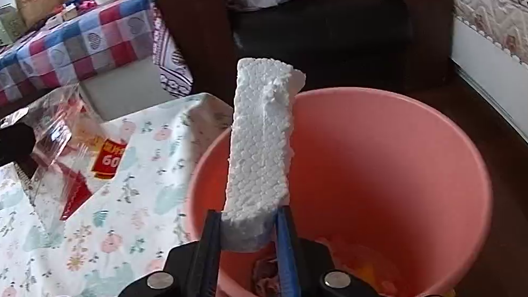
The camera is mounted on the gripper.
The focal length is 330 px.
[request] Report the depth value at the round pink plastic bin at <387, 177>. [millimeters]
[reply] about 309 millimeters
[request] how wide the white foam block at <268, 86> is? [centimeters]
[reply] about 2.5 centimeters
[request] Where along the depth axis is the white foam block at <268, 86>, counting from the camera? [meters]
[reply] about 0.155 meters
